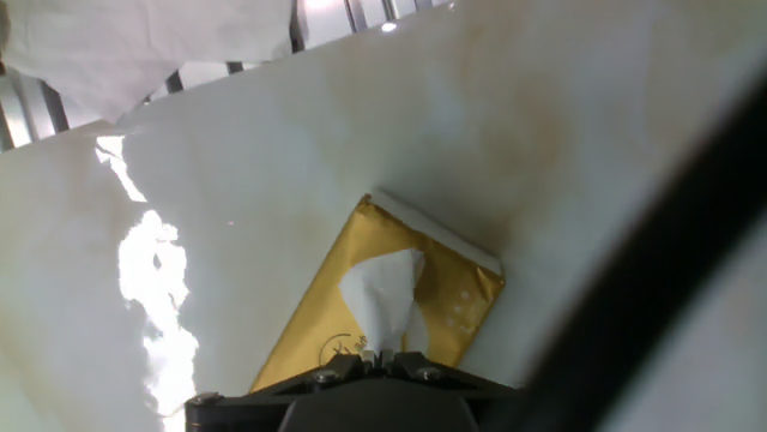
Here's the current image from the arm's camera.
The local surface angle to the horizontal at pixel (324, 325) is 17°.
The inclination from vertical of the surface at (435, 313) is 77°.
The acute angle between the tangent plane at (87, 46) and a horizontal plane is 2°.
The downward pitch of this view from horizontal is 81°.
